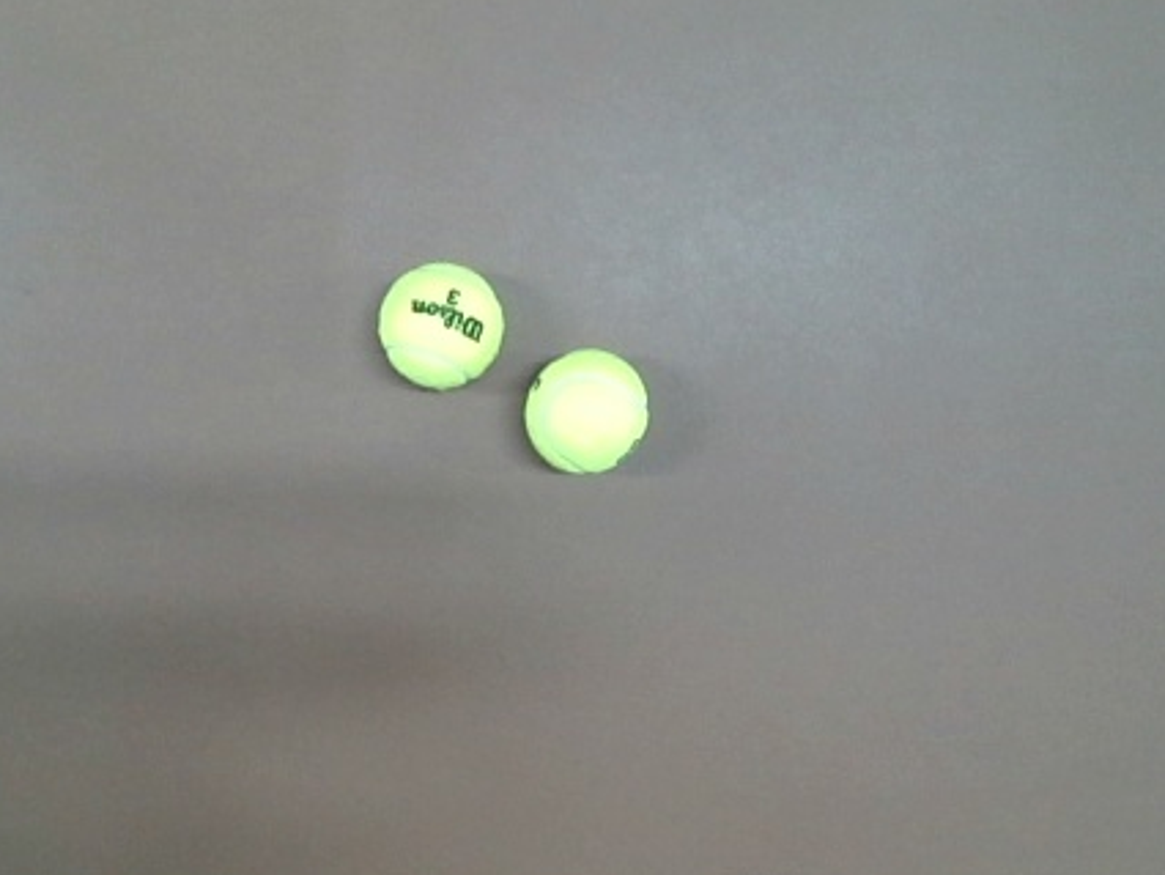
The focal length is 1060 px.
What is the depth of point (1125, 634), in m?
0.63
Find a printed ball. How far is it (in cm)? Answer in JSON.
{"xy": [439, 322], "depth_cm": 55.9}
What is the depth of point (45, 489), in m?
0.65
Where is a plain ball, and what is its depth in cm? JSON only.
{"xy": [585, 412], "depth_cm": 56.2}
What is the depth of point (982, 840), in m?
0.66
